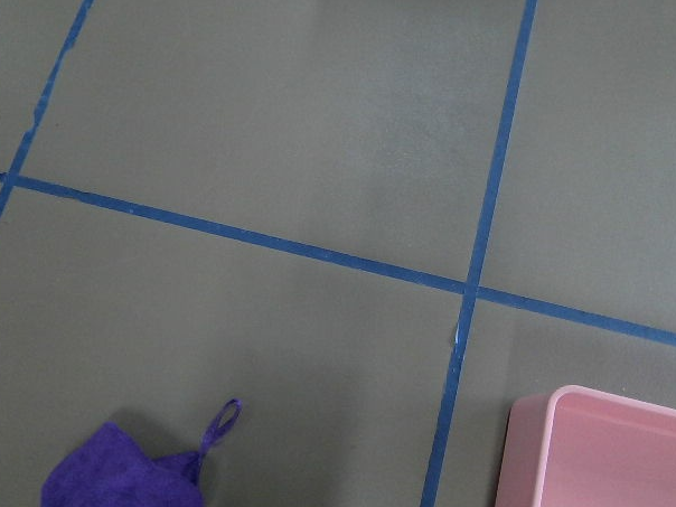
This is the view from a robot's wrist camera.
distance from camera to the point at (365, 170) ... 44.3 centimetres
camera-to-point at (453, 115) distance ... 45.2 centimetres
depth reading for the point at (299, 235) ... 43.2 centimetres
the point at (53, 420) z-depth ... 40.4 centimetres
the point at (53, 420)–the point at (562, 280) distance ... 41.7 centimetres
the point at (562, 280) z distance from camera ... 41.5 centimetres
